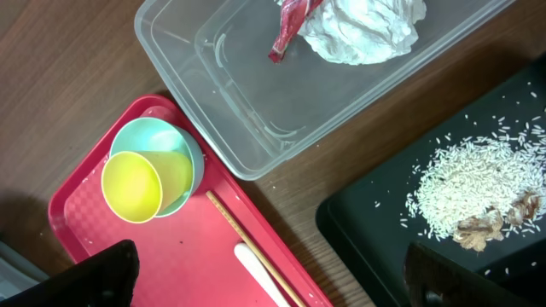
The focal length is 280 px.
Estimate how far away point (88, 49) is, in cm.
39.5
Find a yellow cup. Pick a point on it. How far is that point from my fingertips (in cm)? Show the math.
Where the fingertips would meet: at (269, 254), depth ≈ 9.5 cm
Yellow cup: at (147, 176), depth ≈ 31.3 cm
Ahead = object depth − fingertip depth = 31.3 − 9.5 = 21.8 cm
Right of the fingertips ≈ -13.9 cm
Down from the fingertips ≈ -0.9 cm
Total distance = √(ahead² + right² + down²) = √(21.8² + (-13.9)² + (-0.9)²) = 25.9 cm
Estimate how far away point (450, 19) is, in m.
0.270
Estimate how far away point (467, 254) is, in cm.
28.7
